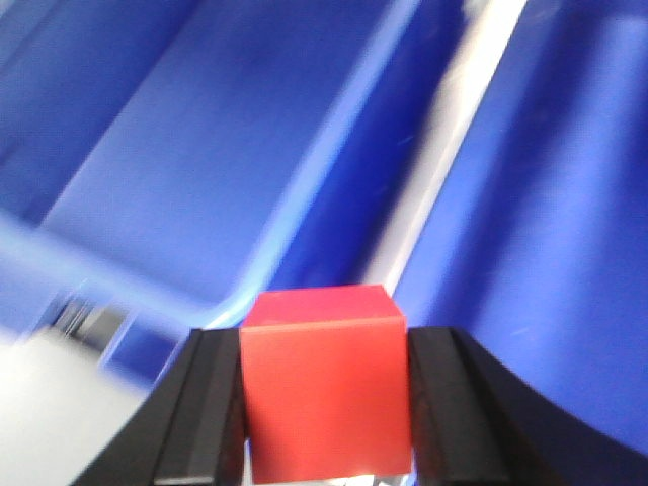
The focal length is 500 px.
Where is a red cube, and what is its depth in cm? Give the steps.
Location: (325, 349)
Endpoints: (244, 388), (407, 378)
Size in pixels = sqrt((407 - 244)**2 + (388 - 378)**2) = 163 px
Physical size ~ 3.3 cm
Depth = focal length * physical size / size in pixels = 500 * 3.3 / 163 = 10.1 cm
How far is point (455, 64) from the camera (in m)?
0.461
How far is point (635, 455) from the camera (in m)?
0.065
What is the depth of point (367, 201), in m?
0.380
